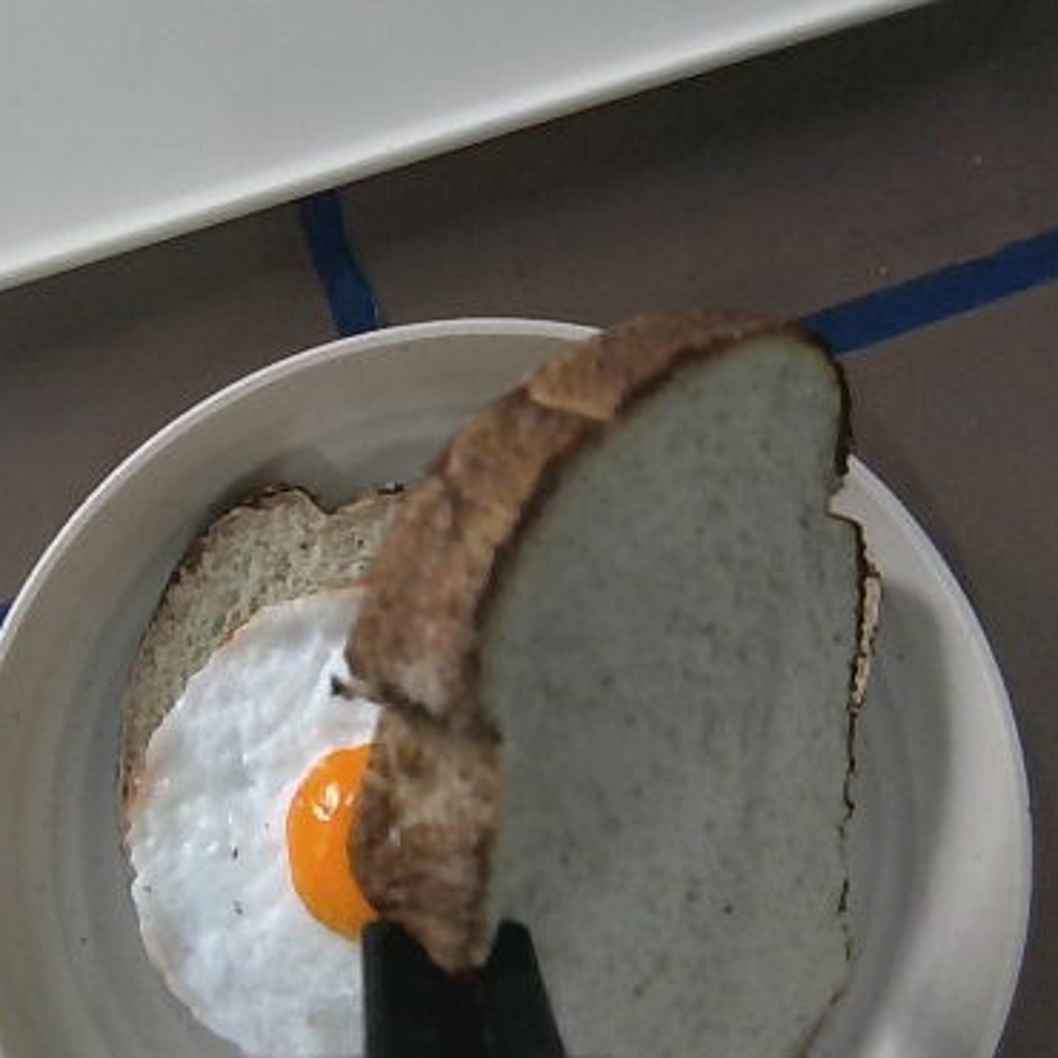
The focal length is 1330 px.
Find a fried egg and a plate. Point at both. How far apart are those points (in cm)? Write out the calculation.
Fried egg: at (255, 913), depth ≈ 24.3 cm
Plate: at (90, 1042), depth ≈ 25.5 cm
Gap in the image plane ≈ 4.3 cm
Depth gap = 25.5 − 24.3 = 1.2 cm
Straight-line distance = √(gap in the image plane² + depth gap²) = √(4.3² + 1.2²) = 4.5 cm
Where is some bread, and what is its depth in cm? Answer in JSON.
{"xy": [610, 647], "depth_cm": 13.7}
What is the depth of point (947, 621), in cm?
24.6
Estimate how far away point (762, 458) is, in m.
0.150
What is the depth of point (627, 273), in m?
0.271
